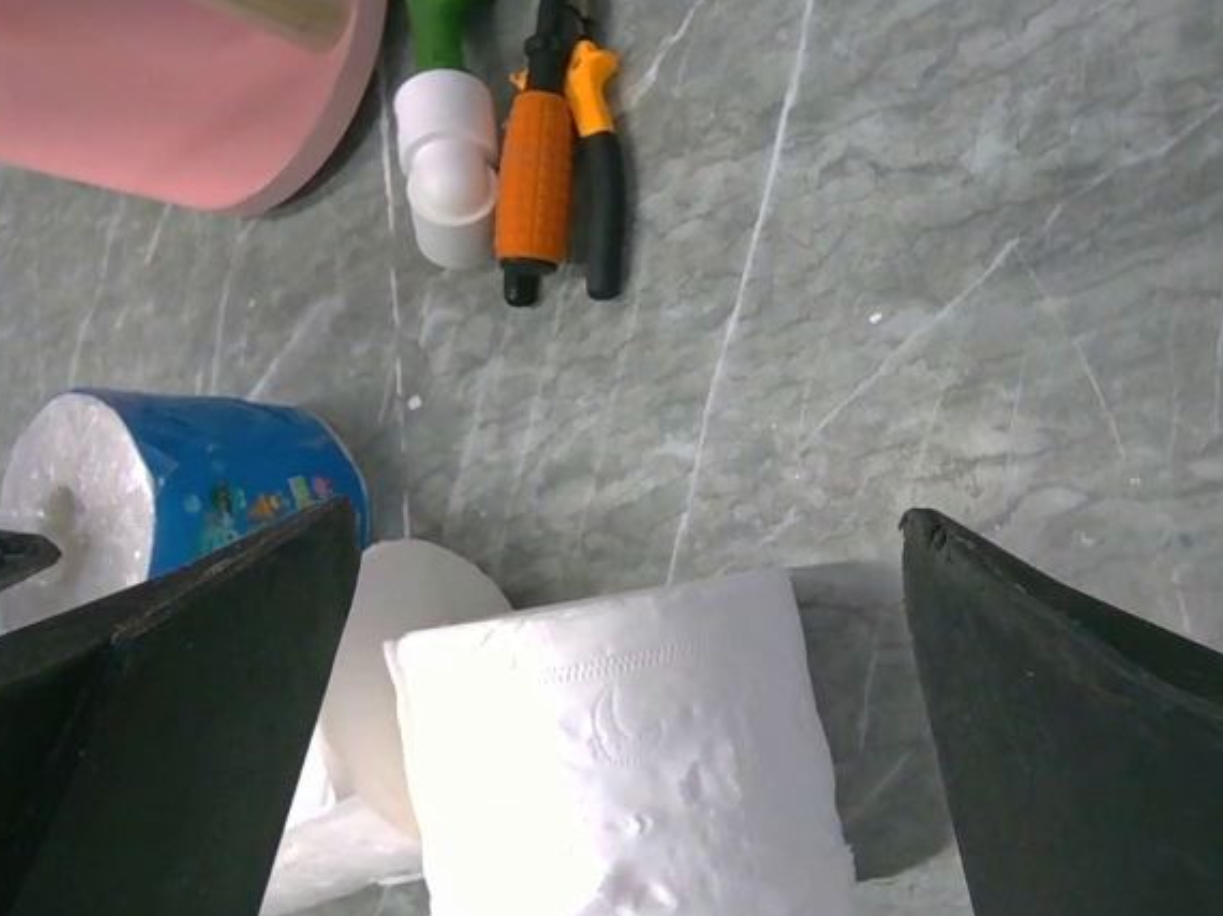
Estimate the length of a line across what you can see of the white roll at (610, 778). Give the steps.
Actual size ≈ 10.8 cm
Edge pixels: (414, 810), (825, 744)
Apparent size = √((825 - 414)² + (810 - 744)²) = 416 px
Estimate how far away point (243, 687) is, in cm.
11.0
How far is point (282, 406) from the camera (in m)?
0.41
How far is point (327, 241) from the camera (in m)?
0.43
